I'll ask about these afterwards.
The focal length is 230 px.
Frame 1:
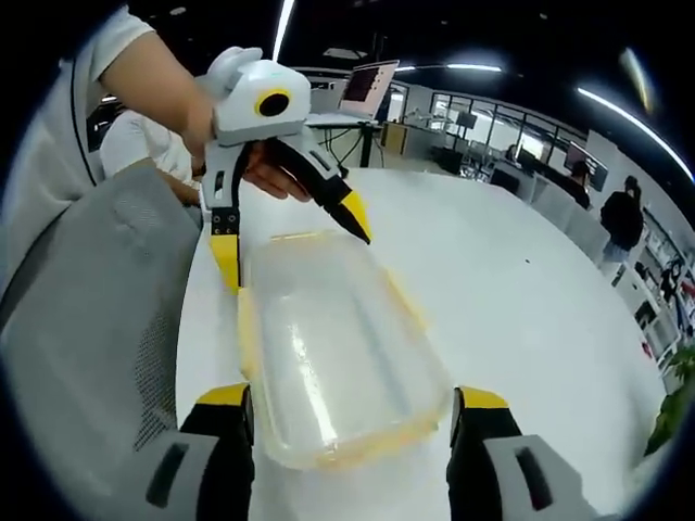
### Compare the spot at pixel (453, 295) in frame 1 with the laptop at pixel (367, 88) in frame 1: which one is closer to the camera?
the spot at pixel (453, 295) in frame 1

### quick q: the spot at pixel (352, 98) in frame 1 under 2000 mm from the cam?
yes

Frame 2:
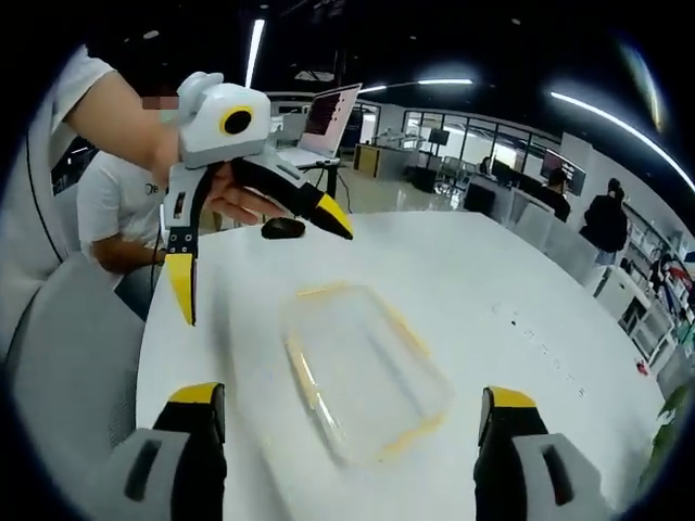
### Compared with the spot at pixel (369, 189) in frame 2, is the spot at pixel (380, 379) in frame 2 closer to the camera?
yes

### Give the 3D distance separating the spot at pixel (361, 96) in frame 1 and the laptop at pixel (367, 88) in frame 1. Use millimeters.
38 mm

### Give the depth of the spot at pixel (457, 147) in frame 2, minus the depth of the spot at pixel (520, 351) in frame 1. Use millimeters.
4349 mm

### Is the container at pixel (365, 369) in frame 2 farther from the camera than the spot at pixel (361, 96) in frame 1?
no

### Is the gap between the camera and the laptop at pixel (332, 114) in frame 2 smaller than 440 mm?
no

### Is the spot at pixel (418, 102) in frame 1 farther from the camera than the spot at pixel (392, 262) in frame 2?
yes

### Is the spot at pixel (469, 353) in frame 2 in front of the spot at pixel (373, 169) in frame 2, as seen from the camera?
yes

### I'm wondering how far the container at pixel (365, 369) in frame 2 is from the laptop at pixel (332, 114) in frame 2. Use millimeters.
687 mm

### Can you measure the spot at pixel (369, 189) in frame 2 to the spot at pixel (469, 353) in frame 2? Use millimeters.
3844 mm

